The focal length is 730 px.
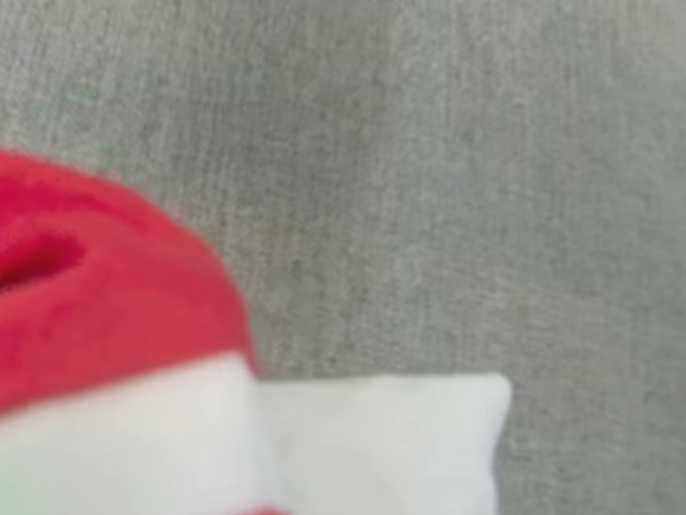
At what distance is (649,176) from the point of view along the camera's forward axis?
169 millimetres

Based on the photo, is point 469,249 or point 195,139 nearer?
point 195,139

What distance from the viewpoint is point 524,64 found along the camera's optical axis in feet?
0.536

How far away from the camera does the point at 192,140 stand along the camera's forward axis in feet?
0.391

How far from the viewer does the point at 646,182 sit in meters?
0.168

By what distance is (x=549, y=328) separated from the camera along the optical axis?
146 mm

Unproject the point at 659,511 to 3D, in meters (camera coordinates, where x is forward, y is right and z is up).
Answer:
(0.148, 0.055, -0.046)

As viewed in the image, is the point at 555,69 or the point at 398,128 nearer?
the point at 398,128

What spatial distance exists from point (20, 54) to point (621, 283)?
119 mm

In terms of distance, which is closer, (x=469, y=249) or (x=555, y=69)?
(x=469, y=249)

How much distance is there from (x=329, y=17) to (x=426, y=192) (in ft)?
0.121

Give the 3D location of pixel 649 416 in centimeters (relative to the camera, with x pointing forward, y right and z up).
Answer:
(15.3, 5.5, -3.0)

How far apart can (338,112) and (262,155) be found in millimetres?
18

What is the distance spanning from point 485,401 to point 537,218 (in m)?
0.043

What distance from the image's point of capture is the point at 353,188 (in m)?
0.133

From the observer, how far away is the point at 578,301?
0.498ft

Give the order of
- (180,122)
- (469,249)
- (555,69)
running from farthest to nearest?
1. (555,69)
2. (469,249)
3. (180,122)

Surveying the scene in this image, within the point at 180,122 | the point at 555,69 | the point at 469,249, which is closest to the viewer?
the point at 180,122

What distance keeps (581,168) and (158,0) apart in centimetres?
8.9

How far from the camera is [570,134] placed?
16.4 centimetres

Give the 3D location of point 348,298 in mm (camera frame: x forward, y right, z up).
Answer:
(125, 1, -7)

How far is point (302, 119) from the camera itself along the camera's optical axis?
0.132 meters

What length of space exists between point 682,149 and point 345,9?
0.258ft
